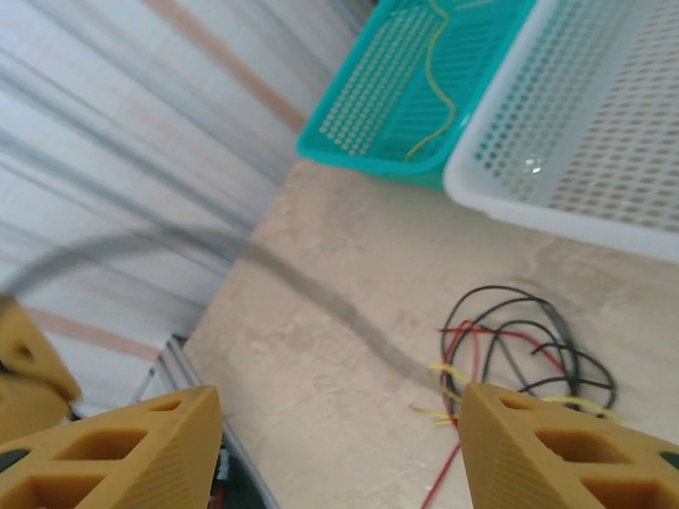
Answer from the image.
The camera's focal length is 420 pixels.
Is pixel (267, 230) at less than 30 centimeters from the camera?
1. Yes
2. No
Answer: 2
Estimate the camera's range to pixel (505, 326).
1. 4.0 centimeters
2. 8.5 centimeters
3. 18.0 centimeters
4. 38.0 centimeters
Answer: 4
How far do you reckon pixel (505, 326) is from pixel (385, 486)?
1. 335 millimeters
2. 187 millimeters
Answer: 2
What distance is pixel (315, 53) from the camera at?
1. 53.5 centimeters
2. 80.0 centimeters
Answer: 2
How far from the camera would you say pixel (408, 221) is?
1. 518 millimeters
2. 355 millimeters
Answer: 1
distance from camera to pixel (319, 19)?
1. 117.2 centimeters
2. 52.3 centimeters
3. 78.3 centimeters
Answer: 3
